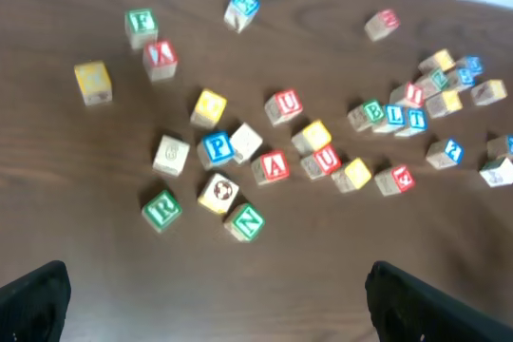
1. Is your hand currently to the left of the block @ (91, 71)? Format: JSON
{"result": false}
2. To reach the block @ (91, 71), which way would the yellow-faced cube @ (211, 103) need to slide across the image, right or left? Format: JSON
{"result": "left"}
